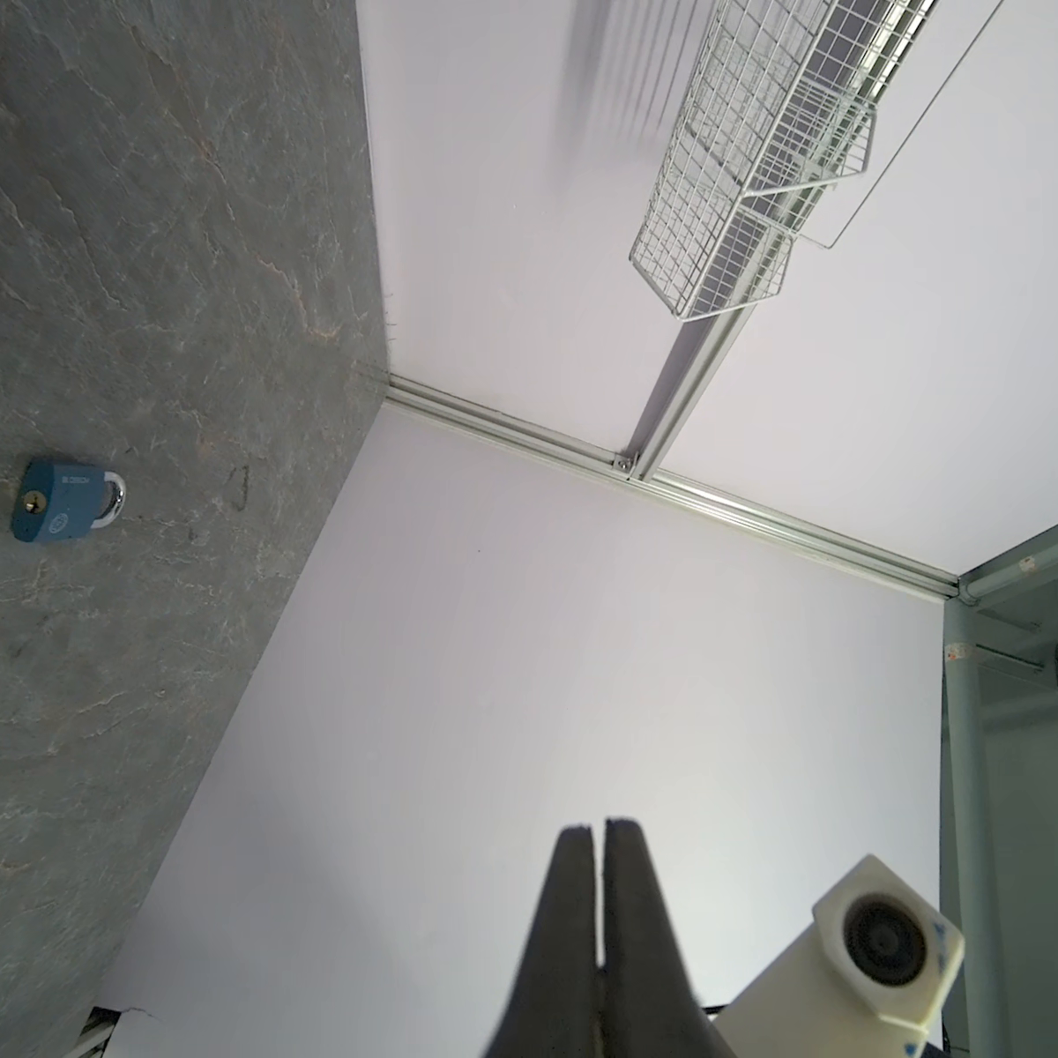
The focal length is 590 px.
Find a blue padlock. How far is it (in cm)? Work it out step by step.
Pixel: (72, 497)
Edges: (64, 539), (74, 465)
Apparent size = √((74 − 64)² + (539 − 465)²) = 75 px
True size ≈ 3.6 cm
Distance from the camera = focal length × true size ÷ apparent size = 590 × 3.6 ÷ 75 = 28.3 cm
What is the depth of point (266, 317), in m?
0.459
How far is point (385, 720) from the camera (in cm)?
71.9
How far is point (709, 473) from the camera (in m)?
0.903
